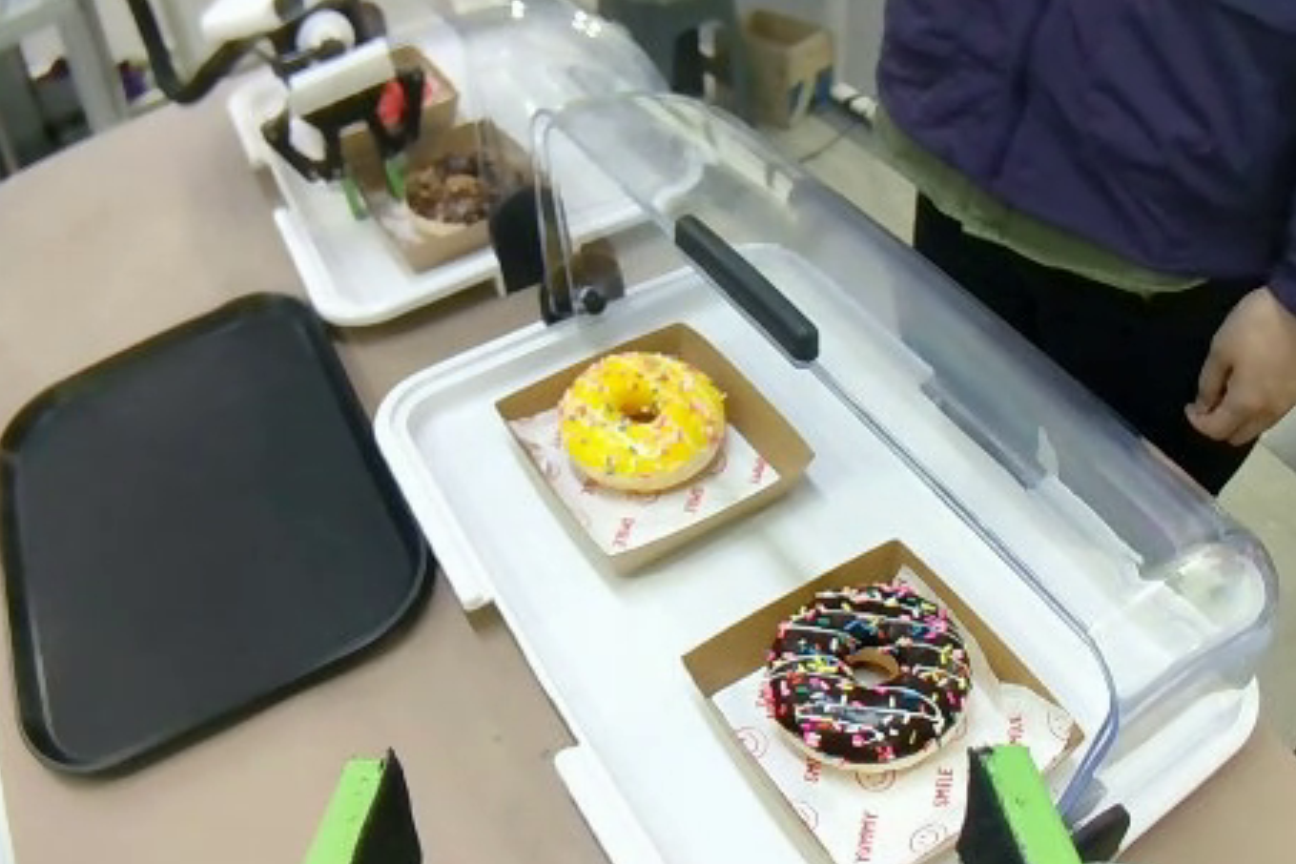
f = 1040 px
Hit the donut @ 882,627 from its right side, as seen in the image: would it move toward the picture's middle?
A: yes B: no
A
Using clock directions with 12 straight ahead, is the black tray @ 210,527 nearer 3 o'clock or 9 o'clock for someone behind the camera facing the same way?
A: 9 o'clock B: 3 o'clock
A
